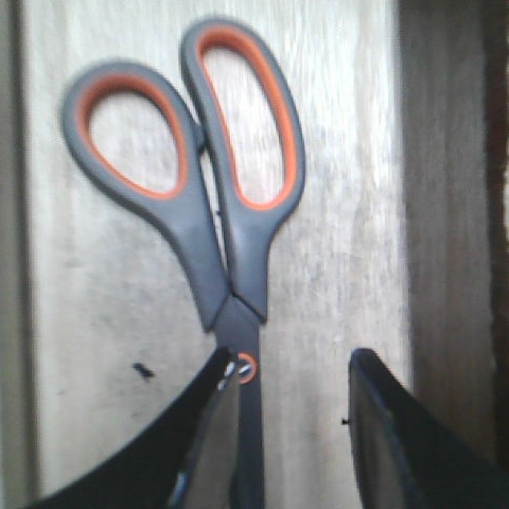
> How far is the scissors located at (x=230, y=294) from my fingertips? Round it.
From the fingertips, the distance to the scissors located at (x=230, y=294) comes to 7 cm.
